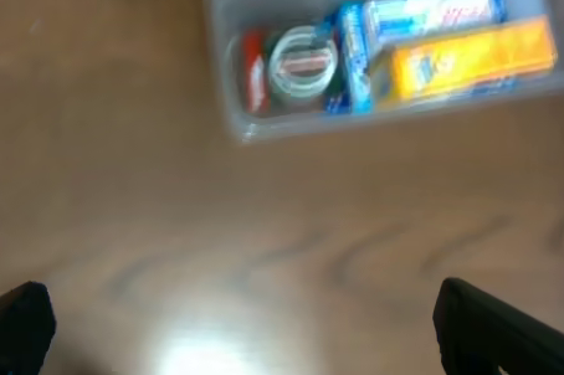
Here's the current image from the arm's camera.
In image terms, is the yellow box at <431, 68> left of the end effector? Yes or no?
=> no
